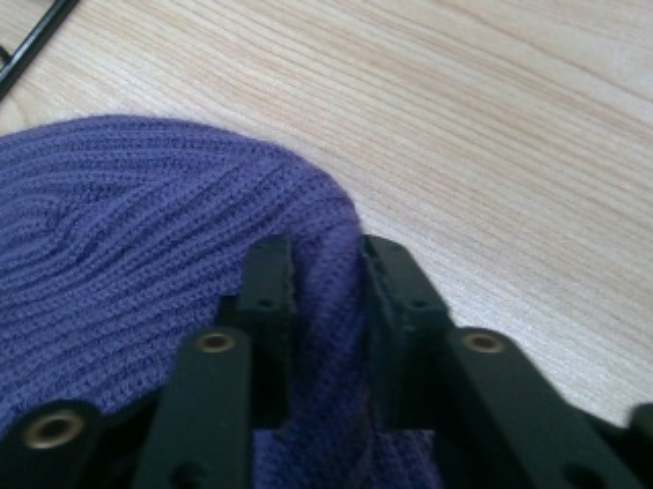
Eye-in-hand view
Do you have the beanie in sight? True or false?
true
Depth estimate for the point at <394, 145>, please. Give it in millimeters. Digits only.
129
